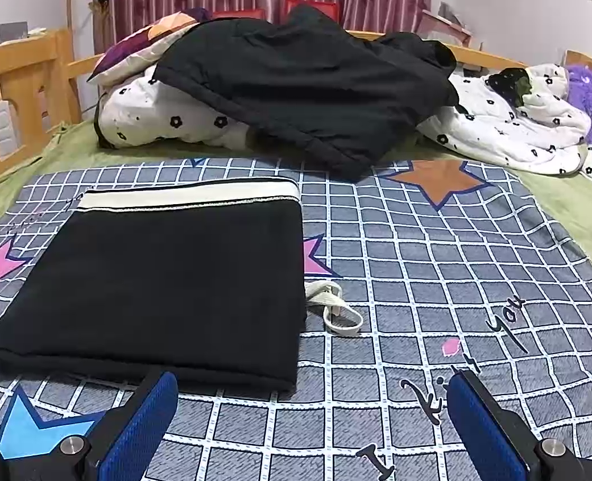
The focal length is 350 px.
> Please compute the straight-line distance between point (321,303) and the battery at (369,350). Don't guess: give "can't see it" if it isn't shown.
can't see it
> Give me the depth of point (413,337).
11.6in
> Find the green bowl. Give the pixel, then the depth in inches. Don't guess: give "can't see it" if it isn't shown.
can't see it
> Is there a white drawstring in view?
Yes
